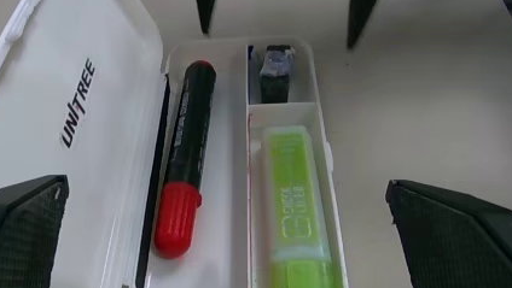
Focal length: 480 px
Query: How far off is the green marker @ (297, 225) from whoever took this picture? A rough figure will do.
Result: Approximately 21cm.
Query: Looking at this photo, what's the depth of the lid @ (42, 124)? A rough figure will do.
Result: Approximately 18cm.
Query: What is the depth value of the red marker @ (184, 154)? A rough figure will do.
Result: Approximately 23cm.
